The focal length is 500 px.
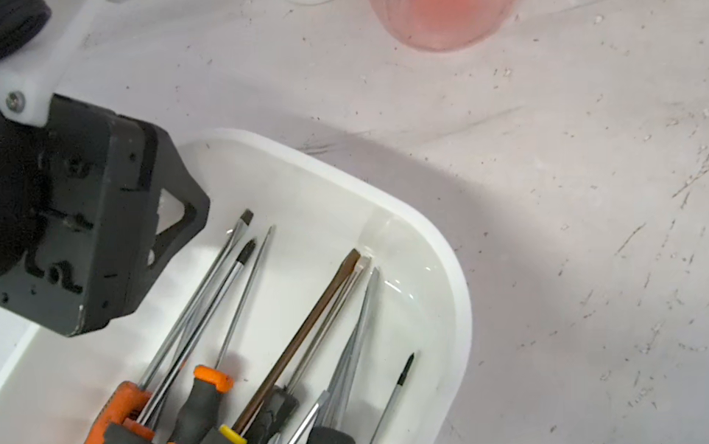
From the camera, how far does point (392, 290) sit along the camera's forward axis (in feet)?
0.81

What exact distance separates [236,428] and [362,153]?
0.488ft

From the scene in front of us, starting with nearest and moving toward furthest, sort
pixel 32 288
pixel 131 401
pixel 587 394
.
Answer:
pixel 32 288 < pixel 587 394 < pixel 131 401

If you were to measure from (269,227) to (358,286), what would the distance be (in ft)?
0.20

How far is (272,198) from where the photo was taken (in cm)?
26.0

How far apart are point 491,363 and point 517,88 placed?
0.455 ft

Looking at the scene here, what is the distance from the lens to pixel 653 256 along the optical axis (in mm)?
229

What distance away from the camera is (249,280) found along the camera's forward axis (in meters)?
0.26

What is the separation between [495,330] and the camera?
9.05 inches

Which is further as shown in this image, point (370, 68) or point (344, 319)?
point (370, 68)

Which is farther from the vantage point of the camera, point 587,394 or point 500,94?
point 500,94

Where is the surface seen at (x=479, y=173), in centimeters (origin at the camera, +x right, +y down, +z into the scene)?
(6.4, -2.2, 26.1)

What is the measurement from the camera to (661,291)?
22.3cm

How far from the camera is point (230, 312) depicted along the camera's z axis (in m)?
0.26

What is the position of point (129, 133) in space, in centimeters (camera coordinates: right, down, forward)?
(-6.7, -2.4, 14.9)

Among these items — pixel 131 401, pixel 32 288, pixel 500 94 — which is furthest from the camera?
pixel 500 94

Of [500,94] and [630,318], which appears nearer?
[630,318]

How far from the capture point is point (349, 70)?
0.30 meters

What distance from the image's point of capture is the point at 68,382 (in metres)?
0.23

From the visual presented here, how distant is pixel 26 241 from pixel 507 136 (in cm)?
21.9

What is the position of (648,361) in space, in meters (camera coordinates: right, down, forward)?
(0.127, 0.057, 0.213)

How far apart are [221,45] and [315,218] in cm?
14.4

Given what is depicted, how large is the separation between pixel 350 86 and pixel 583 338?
178mm
